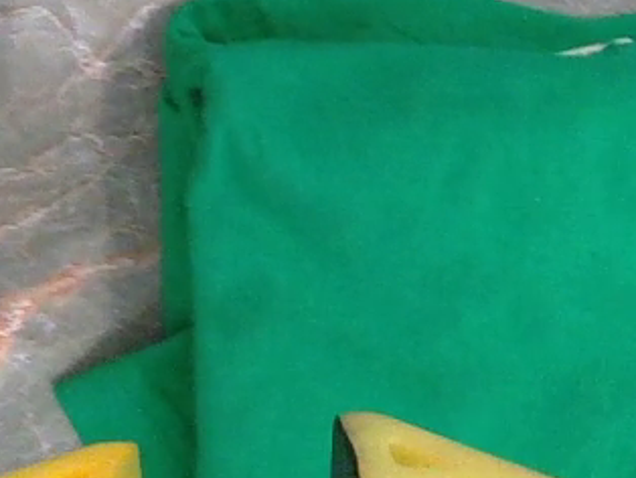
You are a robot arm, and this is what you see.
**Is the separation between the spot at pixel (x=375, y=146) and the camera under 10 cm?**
No

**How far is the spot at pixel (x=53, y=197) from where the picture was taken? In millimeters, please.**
176 mm

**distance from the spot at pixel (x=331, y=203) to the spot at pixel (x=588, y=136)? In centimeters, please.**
6.0 cm

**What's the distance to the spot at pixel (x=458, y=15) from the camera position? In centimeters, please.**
20.9 cm

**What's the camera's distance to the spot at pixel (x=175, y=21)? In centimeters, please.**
17.5 cm

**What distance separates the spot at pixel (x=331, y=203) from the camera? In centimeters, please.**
16.9 cm

